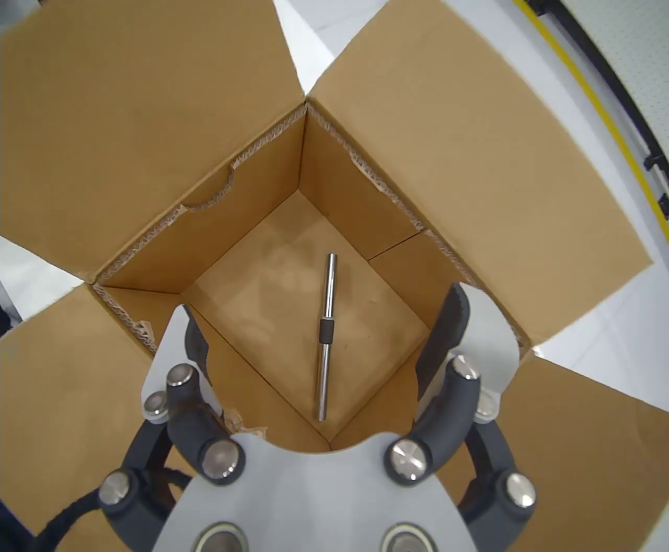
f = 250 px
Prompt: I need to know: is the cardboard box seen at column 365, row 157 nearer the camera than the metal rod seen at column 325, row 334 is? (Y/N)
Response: Y

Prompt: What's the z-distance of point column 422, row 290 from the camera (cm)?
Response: 30.1 cm

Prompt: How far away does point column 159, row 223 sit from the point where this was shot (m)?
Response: 0.197 m

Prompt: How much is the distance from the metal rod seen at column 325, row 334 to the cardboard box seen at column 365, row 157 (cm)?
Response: 22.3 cm

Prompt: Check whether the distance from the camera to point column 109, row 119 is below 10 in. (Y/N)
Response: Y

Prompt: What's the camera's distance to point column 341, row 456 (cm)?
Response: 6.1 cm

